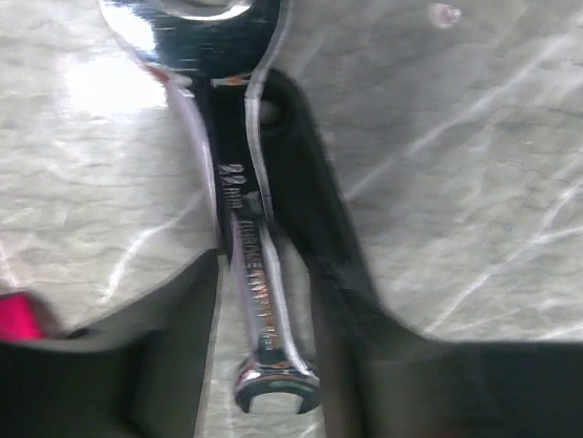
range to the spot at pixel (520, 360) (inches): 1.3
deeper of the spot at pixel (327, 226) and the spot at pixel (375, 120): spot at pixel (327, 226)
the spot at pixel (439, 197) depth estimate (inches): 5.9
distance camera to the spot at pixel (514, 48) (inches): 4.7
camera range to the spot at pixel (243, 422) (inches): 9.4
the spot at pixel (280, 163)–the spot at pixel (514, 48) distance (inches): 3.0
camera depth of the spot at pixel (280, 163) (inches): 5.1
